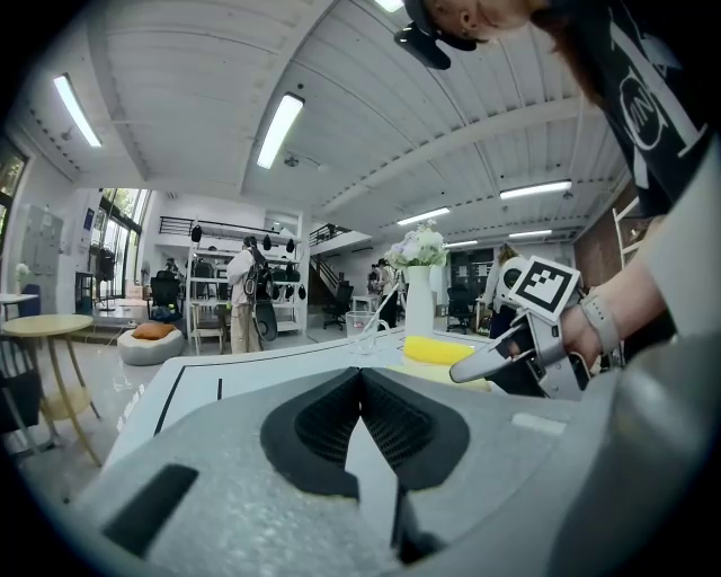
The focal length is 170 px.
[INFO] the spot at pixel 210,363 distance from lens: 1 foot
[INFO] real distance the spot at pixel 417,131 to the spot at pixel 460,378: 9 feet
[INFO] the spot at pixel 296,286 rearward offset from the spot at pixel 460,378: 10 feet
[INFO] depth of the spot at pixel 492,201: 10 feet
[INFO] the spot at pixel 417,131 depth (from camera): 5 feet
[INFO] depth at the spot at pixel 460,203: 11 feet
